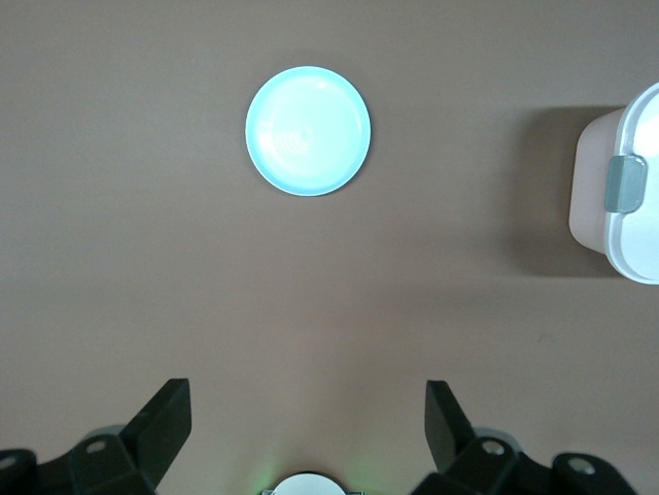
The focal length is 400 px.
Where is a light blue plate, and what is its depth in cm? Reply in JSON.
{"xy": [307, 128], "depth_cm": 59.9}
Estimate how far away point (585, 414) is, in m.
0.674
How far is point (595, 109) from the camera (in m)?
0.586
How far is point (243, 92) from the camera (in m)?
0.598
